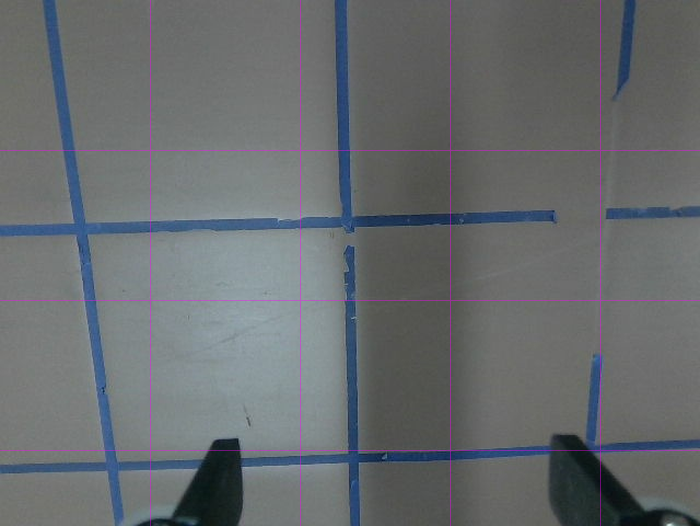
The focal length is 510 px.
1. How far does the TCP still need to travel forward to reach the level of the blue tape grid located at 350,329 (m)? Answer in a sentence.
In the pointing direction, the distance still to close between the jaws and the blue tape grid located at 350,329 is 0.318 m.
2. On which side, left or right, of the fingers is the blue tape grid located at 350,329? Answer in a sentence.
To reach the blue tape grid located at 350,329, the hand has to go left.
